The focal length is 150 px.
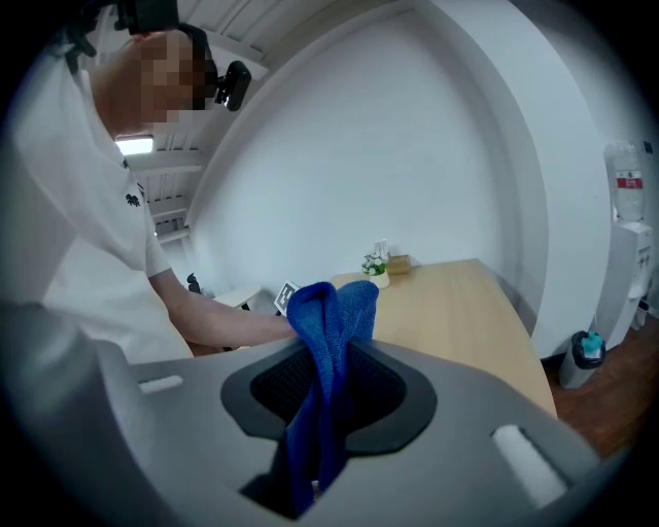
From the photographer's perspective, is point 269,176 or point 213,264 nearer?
point 269,176

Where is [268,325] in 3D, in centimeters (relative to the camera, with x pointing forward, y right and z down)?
(30.7, -13.5, 13.9)

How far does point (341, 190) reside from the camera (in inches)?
39.81

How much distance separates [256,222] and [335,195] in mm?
990

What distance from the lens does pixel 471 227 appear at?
0.681m

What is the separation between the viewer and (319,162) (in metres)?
1.013

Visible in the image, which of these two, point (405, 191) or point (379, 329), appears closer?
point (379, 329)

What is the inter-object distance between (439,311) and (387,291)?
0.932 ft

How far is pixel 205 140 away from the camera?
152.2cm

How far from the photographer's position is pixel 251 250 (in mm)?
1793

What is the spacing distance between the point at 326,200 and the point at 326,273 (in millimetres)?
589

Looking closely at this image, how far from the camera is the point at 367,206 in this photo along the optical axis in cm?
96.1

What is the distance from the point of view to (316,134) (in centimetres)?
94.4

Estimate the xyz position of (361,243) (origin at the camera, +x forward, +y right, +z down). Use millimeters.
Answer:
(1063, 215, -125)

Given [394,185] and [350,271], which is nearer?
[394,185]

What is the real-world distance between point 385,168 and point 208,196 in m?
2.723

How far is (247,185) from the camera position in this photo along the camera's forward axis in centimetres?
147.7

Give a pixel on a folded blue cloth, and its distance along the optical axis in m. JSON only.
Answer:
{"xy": [332, 320], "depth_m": 0.095}
